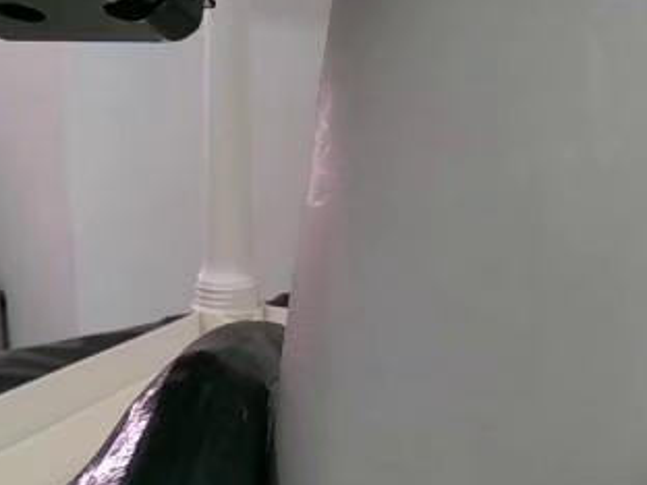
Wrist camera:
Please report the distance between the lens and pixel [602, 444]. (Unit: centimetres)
6.2 centimeters.

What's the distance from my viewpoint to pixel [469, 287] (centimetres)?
6.2 centimeters.

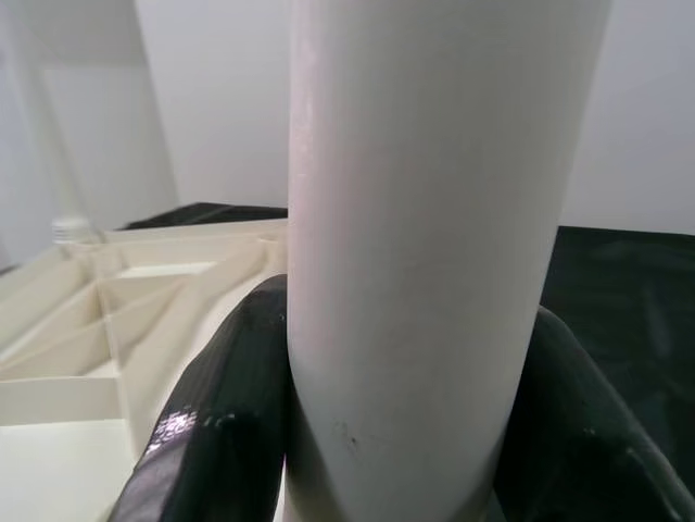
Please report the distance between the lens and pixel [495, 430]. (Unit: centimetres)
6.2 centimeters.

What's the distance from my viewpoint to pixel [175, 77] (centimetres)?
81.3 centimeters.

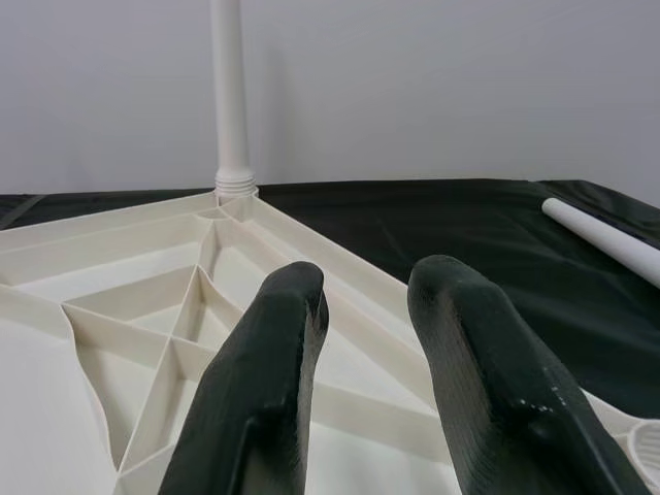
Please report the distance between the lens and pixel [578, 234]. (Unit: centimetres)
50.3 centimeters.

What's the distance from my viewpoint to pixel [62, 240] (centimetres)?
36.6 centimeters.

